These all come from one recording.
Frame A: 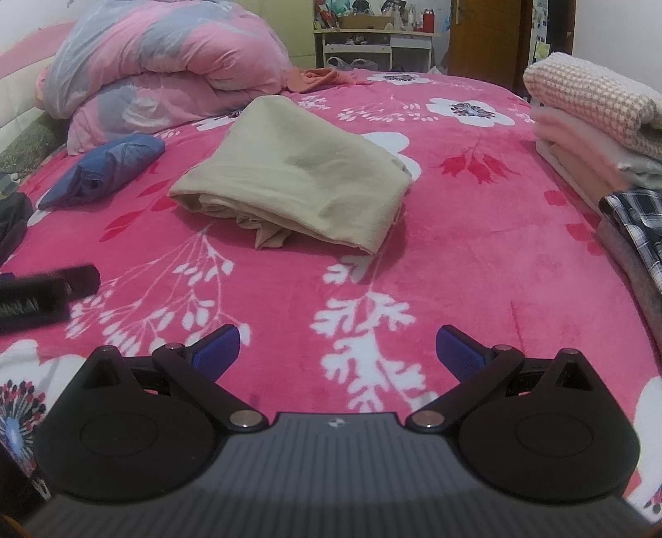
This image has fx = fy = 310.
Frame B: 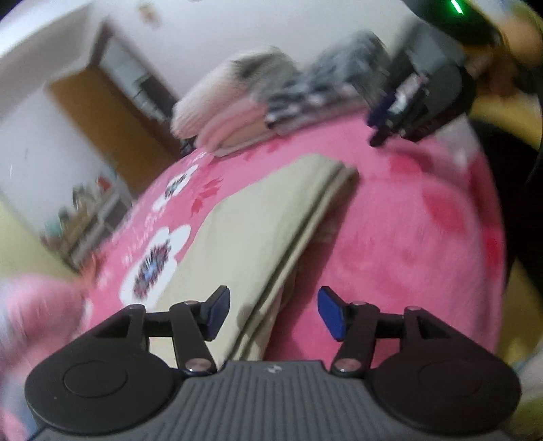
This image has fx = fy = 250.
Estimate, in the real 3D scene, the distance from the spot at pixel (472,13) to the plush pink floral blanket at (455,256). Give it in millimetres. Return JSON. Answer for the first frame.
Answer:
{"estimate_mm": 2355}
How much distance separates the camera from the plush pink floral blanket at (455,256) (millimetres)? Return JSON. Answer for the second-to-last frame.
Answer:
{"estimate_mm": 279}
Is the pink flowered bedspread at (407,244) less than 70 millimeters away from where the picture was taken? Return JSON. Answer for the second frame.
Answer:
{"estimate": false}
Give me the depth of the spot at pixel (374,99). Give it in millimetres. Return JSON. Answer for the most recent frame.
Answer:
{"estimate_mm": 337}
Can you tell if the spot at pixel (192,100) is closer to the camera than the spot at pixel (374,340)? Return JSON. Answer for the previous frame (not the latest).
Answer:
{"estimate": false}
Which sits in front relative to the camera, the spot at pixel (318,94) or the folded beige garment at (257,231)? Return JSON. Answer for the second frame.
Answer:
{"estimate": "folded beige garment at (257,231)"}
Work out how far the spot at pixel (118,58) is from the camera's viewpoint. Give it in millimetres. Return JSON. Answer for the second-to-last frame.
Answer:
{"estimate_mm": 525}
